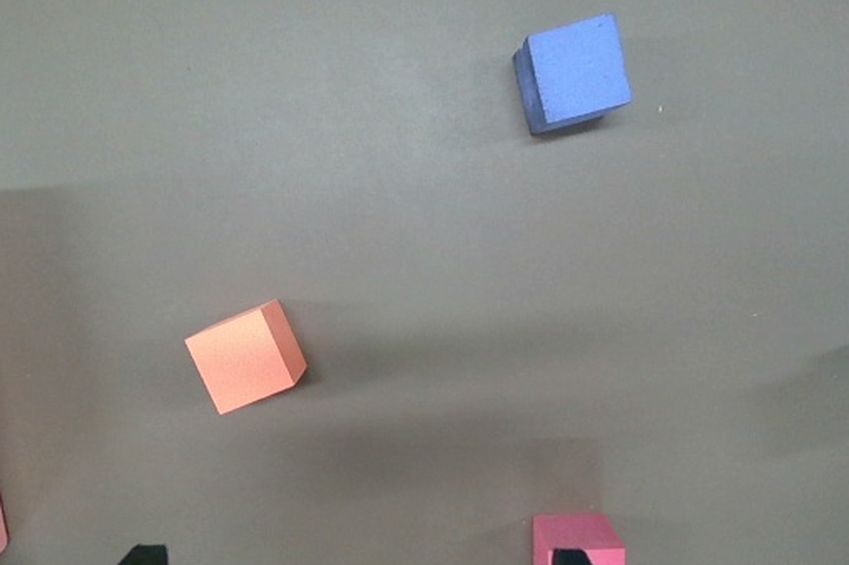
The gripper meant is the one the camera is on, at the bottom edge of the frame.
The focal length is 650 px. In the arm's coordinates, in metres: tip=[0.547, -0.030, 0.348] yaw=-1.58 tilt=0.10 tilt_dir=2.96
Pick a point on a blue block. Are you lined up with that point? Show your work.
Blue block: at (570, 67)
Going straight down, the gripper lands at: (397, 312)
Gap right in the image ≈ 0.118 m
Gap up in the image ≈ 0.173 m
Image right, in the arm's axes = (cos(yaw), sin(yaw)) = (cos(-1.58), sin(-1.58)) = (-0.009, -1.000)
Image up, in the arm's axes = (-sin(yaw), cos(yaw)) = (1.000, -0.009)
Move = gap right · image right + gap up · image up = 0.118 · (-0.009, -1.000) + 0.173 · (1.000, -0.009) = (0.172, -0.120) m
Goal = tip + move = (0.547, -0.030) + (0.172, -0.120) = (0.719, -0.150) m
Distance to move = √(0.172² + (-0.120)²) = 0.210 m
Lined up (within 0.02 m)? 0.210 ≥ 0.02, so no
